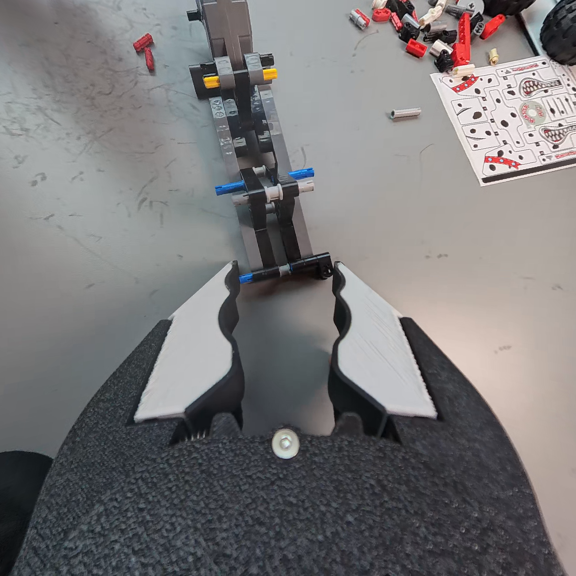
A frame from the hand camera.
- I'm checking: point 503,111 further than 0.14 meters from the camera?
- Yes.
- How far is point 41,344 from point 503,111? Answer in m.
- Roughly 0.372 meters.
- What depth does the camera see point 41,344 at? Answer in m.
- Roughly 0.134 meters.
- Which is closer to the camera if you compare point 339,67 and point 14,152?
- Point 14,152.
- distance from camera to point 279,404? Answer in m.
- Roughly 0.142 meters.
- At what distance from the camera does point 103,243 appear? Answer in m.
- Roughly 0.148 meters.
